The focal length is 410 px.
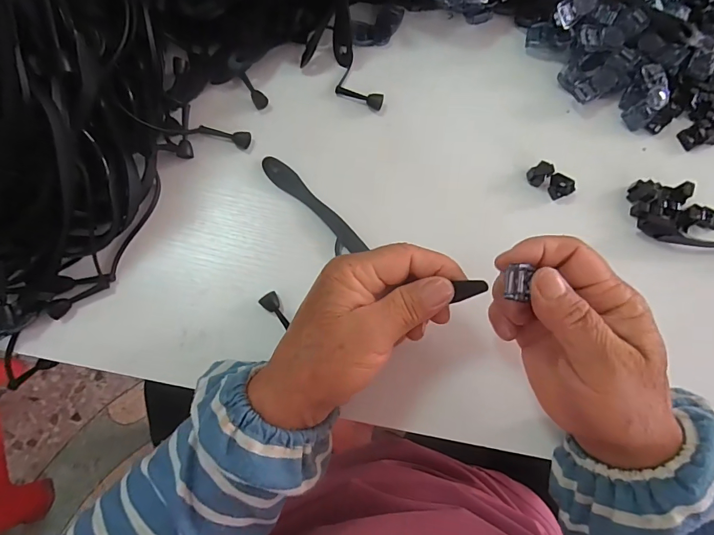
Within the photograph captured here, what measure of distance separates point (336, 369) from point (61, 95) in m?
0.208

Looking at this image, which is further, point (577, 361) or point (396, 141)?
point (396, 141)

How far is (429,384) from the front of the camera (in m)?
0.273

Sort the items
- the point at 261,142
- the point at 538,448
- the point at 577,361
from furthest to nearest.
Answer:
1. the point at 261,142
2. the point at 538,448
3. the point at 577,361

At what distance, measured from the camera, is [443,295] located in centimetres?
21.0

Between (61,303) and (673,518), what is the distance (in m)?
0.350

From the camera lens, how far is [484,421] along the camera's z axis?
26.6 centimetres

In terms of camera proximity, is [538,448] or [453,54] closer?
[538,448]

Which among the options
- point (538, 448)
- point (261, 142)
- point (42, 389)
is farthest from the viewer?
point (42, 389)

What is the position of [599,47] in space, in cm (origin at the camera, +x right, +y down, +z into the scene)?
(18.4, -16.7, 31.3)

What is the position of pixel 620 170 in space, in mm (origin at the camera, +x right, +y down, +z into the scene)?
(198, -73, 308)

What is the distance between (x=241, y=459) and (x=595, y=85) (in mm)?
348

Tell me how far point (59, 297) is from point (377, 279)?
0.682 ft

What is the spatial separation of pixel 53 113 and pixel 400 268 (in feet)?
0.659

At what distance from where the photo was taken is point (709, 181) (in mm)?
307

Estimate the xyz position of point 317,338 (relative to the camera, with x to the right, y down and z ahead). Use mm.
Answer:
(-19, 34, 198)

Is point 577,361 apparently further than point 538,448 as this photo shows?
No

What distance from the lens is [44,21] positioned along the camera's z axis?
0.689 feet

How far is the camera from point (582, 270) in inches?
7.82

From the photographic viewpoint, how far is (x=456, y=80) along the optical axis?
32.7 cm

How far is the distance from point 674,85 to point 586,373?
27.1 cm

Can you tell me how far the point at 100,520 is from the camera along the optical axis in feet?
0.746

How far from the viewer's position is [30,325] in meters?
0.260
